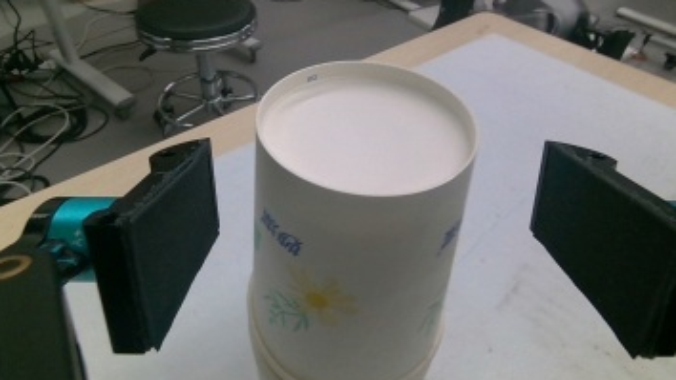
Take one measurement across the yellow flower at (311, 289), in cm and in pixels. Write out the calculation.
Physical size ≈ 1.6 cm
Edges: (290, 270), (338, 314)
Size in pixels = sqrt((338 - 290)^2 + (314 - 270)^2) = 65 px
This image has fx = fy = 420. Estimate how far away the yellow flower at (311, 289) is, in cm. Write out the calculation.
Depth = focal length * physical size / size in pixels = 420 * 1.6 / 65 = 10.3 cm
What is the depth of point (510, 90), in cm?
47.9
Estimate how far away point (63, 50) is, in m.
1.47
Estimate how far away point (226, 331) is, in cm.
25.1
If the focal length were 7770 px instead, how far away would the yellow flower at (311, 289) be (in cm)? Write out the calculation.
Depth = focal length * physical size / size in pixels = 7770 * 1.6 / 65 = 191.3 cm
